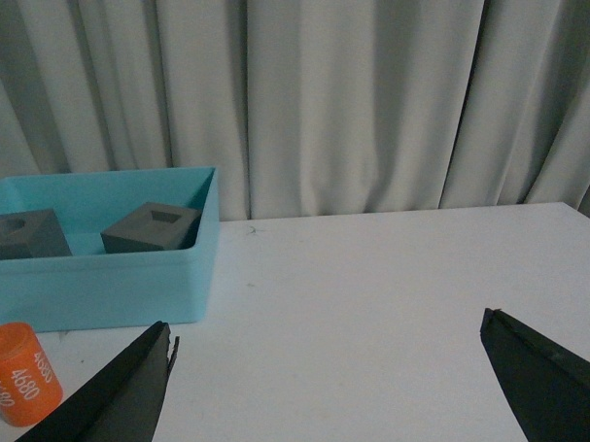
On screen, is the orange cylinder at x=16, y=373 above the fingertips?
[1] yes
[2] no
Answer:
2
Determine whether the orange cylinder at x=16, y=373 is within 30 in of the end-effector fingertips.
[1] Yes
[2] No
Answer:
1
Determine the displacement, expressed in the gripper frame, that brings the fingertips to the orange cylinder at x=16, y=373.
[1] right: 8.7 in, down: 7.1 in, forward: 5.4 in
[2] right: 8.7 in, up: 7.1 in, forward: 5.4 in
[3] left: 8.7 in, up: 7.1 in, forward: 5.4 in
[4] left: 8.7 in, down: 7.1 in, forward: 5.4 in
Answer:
4
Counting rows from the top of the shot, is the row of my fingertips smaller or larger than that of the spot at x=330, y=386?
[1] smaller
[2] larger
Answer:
1
